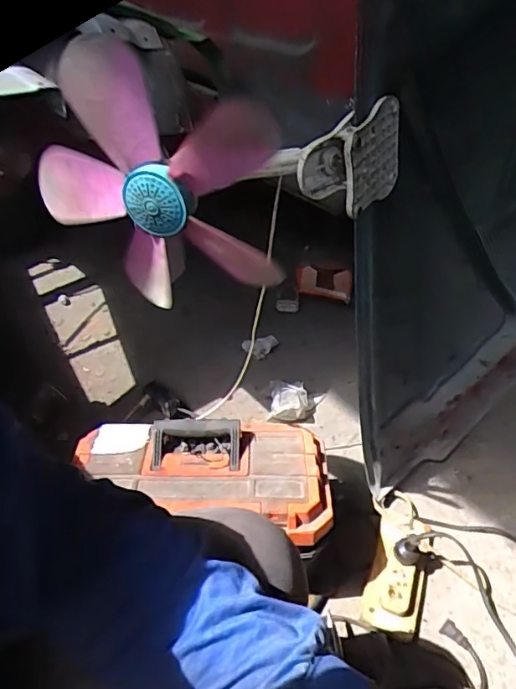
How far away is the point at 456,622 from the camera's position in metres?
0.820

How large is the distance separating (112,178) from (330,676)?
1.584 feet

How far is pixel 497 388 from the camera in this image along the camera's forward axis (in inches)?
45.79

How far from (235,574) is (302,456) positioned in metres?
0.431

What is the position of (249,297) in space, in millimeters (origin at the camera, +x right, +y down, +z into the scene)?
(-20, -104, 1181)

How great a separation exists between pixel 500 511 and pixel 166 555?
813mm

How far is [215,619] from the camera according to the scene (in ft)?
1.061

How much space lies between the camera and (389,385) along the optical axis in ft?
3.004

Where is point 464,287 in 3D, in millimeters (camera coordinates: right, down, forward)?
(351, -96, 898)

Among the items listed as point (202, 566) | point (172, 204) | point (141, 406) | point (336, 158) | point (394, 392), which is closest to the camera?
point (202, 566)

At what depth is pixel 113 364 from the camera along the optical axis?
1.236m

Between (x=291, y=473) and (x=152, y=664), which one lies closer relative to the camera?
(x=152, y=664)

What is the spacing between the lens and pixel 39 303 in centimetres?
138.6

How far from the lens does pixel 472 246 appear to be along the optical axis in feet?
2.952

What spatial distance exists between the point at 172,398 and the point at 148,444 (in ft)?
1.004

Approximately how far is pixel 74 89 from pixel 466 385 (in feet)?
2.824

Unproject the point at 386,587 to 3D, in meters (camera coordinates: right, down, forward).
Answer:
(0.197, 0.373, 0.810)

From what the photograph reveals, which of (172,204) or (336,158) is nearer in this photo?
(172,204)

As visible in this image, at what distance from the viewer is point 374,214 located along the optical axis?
2.052 ft

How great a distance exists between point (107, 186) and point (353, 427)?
2.427 ft

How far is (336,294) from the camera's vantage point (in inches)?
53.74

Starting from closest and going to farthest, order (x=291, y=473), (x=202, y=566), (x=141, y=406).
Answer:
(x=202, y=566) → (x=291, y=473) → (x=141, y=406)

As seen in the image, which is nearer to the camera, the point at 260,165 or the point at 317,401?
the point at 260,165
